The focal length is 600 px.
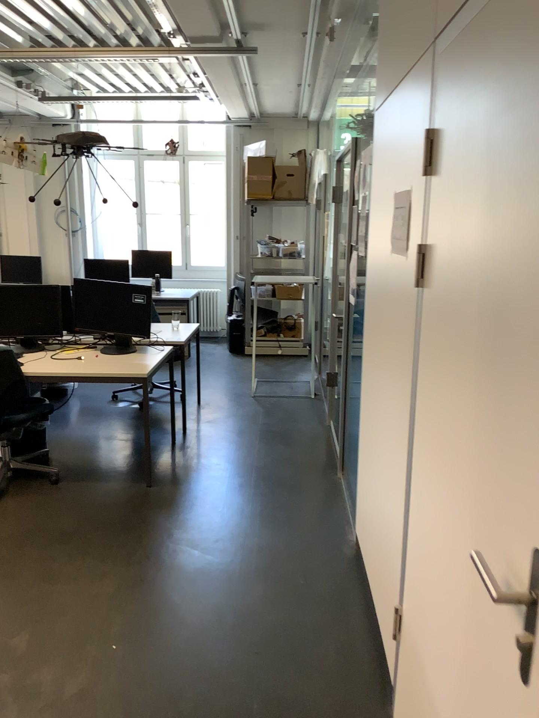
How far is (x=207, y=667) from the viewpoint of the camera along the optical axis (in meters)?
2.19

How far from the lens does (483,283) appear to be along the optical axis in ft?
3.80

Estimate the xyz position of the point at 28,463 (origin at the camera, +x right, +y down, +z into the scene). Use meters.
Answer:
(-1.53, 0.71, 3.81)

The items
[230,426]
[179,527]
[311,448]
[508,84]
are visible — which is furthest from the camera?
[230,426]

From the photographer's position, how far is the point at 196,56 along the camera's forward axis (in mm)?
4582

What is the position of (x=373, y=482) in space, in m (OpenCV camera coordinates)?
(0.44, 0.56, 2.52)

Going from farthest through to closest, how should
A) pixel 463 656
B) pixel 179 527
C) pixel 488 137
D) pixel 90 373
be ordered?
pixel 90 373
pixel 179 527
pixel 463 656
pixel 488 137

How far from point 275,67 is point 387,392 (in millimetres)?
3603

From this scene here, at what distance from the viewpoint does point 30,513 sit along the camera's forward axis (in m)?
3.30

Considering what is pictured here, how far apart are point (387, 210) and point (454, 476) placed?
1.34 metres

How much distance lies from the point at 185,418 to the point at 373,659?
2963mm

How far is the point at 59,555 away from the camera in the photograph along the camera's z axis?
2.89m

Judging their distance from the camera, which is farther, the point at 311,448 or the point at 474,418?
the point at 311,448

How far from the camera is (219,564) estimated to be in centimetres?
286

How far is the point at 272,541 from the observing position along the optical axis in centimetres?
307

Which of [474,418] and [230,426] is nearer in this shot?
[474,418]

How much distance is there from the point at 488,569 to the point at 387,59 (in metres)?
2.00

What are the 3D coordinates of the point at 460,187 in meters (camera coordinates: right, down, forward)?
(0.43, -0.36, 1.32)

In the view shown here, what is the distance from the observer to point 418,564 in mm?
1662

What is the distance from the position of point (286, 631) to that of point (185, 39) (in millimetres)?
3827

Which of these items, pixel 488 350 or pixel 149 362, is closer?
pixel 488 350

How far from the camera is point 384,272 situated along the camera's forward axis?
232 cm

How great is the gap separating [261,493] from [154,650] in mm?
1418
